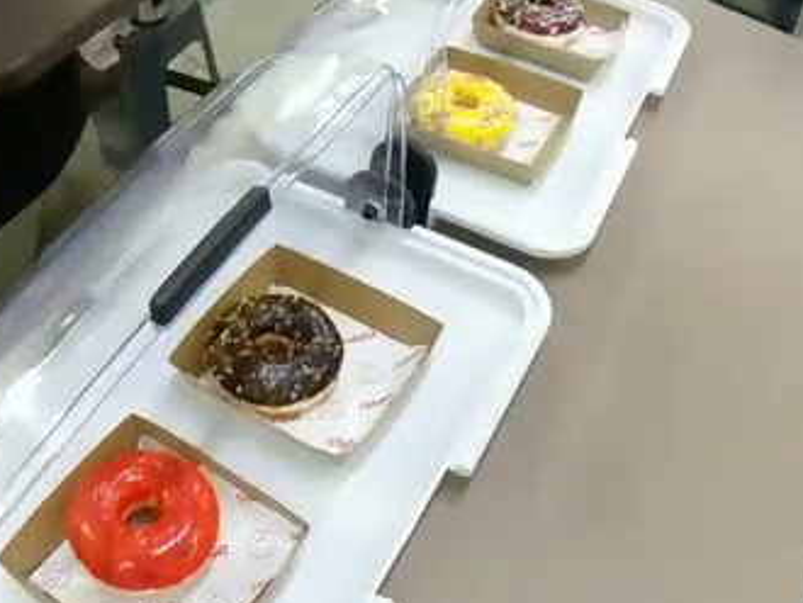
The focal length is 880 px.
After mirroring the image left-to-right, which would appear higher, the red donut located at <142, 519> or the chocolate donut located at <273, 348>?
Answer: the chocolate donut
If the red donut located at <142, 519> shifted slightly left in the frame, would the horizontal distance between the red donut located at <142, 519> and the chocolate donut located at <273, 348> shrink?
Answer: no
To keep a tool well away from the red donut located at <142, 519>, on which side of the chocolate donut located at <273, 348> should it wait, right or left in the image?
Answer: right
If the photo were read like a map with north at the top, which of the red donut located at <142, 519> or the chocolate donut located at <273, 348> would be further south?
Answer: the red donut
